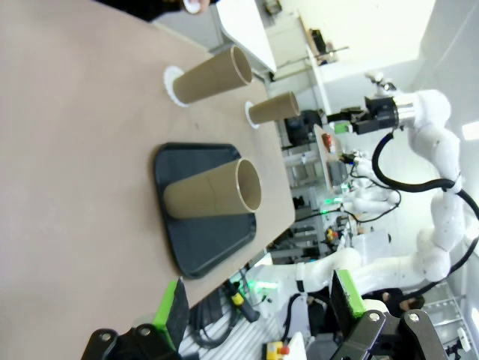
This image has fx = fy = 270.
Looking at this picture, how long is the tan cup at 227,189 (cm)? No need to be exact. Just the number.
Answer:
17
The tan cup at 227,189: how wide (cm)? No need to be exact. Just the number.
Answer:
7
